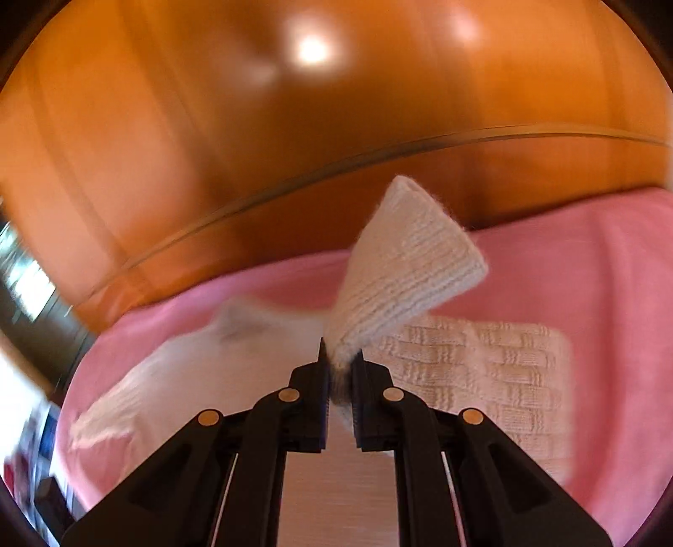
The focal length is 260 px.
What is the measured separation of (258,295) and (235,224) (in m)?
0.130

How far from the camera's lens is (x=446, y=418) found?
2.82 inches

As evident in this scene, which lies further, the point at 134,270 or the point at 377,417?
the point at 134,270

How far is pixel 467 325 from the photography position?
242 mm

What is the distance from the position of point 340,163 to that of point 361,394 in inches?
12.92

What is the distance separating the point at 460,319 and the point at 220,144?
39.1 centimetres

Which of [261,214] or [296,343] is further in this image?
[261,214]

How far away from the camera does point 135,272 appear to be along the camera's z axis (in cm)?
51.4

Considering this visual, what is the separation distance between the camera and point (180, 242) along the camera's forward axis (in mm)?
450

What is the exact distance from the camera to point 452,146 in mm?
306

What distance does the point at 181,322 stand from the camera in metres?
0.435

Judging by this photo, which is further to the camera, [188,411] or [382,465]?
[188,411]

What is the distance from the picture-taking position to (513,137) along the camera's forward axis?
0.904 ft

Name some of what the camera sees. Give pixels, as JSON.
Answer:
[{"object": "sleeve cuff", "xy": [403, 261]}, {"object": "pink blanket", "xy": [589, 261]}]

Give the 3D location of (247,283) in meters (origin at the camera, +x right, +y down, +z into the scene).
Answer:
(-0.158, 0.003, 0.434)

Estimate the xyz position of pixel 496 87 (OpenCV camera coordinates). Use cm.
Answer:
(20.7, -25.6, 22.5)

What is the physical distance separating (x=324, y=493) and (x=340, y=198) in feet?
1.217

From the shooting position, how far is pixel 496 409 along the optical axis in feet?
0.558
